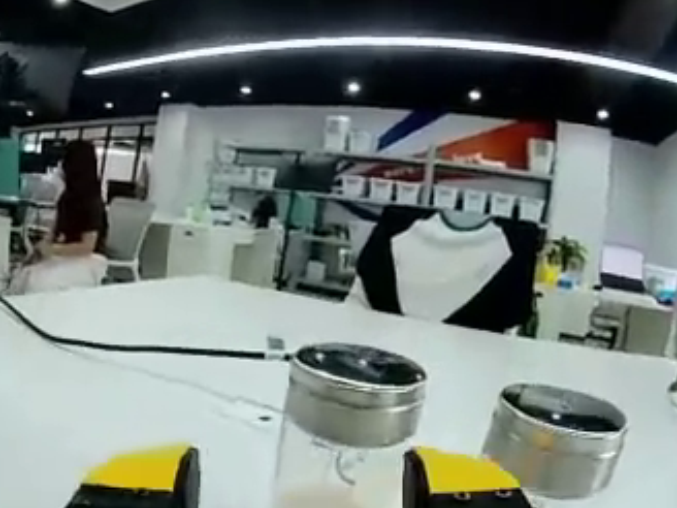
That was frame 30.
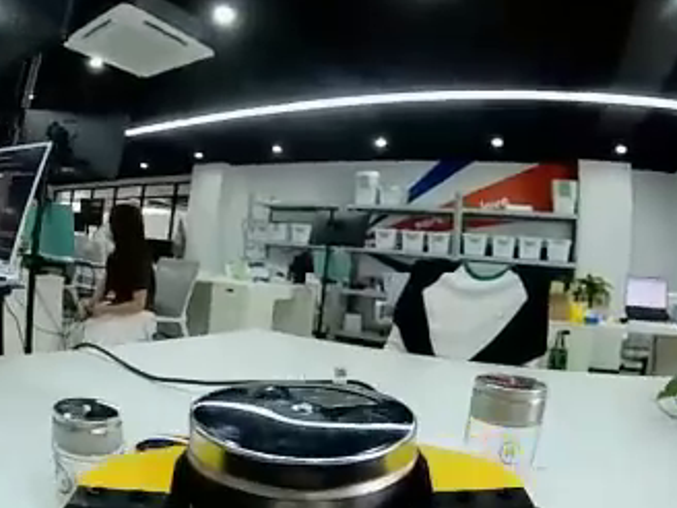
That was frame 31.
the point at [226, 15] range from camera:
259 cm.
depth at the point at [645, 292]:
247 cm.
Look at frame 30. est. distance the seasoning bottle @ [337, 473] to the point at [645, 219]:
530 cm.
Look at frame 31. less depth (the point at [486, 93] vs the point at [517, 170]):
The point at [486, 93].
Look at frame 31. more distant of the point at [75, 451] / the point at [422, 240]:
The point at [422, 240].
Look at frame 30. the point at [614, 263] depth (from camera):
251 cm.
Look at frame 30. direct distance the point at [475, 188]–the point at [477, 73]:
134 cm.
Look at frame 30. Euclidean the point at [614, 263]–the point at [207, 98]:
537 cm.
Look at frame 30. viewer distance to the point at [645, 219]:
408 cm.
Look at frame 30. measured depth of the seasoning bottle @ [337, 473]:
14 cm.
